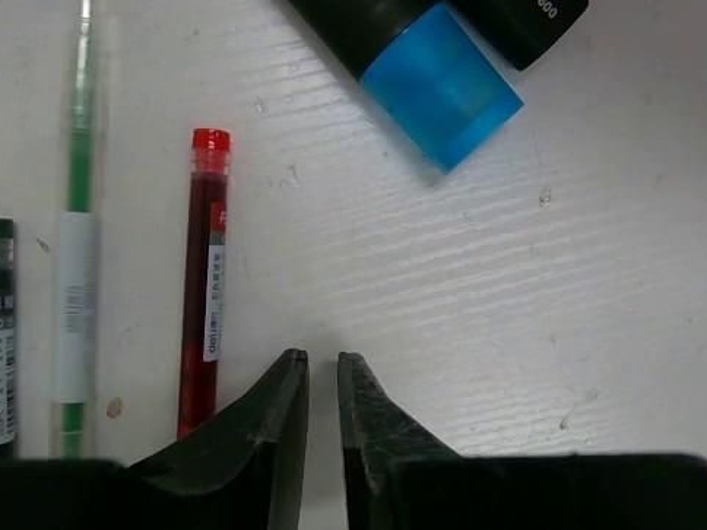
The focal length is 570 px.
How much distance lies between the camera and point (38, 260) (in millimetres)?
148

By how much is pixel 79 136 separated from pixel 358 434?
4.33 inches

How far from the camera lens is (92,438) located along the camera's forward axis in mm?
150

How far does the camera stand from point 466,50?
0.139 metres

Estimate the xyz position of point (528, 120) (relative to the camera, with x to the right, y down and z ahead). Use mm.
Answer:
(46, -38, 155)

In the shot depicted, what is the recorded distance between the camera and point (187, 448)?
0.082 meters

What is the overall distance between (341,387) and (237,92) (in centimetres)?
8.0

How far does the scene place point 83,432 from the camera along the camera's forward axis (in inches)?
5.91

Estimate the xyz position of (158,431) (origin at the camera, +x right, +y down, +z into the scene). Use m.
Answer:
(-0.053, 0.045, 0.152)

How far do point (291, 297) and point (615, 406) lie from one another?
0.316 ft

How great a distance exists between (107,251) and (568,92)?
12.9cm

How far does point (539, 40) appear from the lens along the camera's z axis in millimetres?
143

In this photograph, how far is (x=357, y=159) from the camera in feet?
0.500

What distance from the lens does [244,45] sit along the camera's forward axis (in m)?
0.149

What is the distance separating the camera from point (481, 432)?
157mm

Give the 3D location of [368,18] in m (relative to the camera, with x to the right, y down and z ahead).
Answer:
(0.004, -0.057, 0.136)

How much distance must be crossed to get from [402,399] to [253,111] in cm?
8.6

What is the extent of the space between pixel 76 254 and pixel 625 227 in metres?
0.147
